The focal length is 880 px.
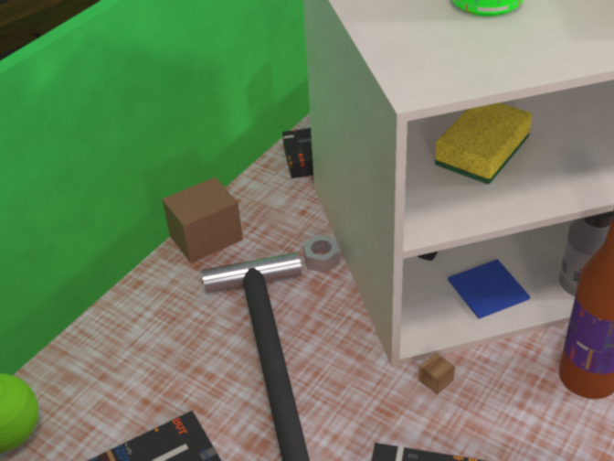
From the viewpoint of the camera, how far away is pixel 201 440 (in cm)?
83.7

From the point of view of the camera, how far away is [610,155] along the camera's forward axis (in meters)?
0.883

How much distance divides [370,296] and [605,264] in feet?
0.848

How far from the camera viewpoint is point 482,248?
101.2 cm

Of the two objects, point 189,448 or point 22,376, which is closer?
point 189,448

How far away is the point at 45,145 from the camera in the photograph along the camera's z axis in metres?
1.016

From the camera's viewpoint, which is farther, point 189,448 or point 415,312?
point 415,312

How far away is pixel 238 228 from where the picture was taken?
1039 mm

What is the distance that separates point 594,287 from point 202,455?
390mm

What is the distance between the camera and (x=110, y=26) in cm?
103.4

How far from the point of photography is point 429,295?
0.962 m

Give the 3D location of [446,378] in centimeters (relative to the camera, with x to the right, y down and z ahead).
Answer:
(13.8, 14.6, 86.9)

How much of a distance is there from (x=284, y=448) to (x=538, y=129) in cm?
41.9

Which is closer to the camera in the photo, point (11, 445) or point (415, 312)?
point (11, 445)

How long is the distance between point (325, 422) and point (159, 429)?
161 mm

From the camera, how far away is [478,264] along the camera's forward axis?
0.993 metres

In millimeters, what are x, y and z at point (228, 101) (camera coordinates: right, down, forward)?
(-114, -188, 1288)

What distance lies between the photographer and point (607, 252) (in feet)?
2.491

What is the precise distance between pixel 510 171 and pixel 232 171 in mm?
585

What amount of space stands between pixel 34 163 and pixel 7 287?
0.155m

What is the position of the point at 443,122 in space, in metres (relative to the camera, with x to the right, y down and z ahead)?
(0.146, -0.116, 0.938)
